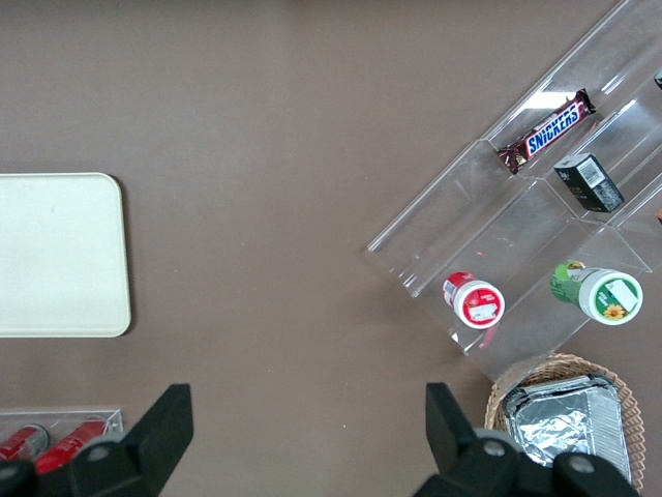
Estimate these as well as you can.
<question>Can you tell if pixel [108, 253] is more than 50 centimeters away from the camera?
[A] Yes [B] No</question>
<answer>[A]</answer>
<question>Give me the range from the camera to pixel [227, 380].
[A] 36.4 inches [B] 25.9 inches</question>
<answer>[B]</answer>
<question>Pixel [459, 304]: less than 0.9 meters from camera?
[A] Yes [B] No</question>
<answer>[A]</answer>
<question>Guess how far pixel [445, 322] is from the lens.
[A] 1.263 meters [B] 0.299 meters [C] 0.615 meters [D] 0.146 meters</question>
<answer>[C]</answer>
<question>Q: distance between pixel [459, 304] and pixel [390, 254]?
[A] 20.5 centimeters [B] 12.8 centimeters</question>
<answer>[A]</answer>
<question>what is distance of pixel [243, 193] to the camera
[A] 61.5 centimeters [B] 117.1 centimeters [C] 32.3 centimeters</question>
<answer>[A]</answer>
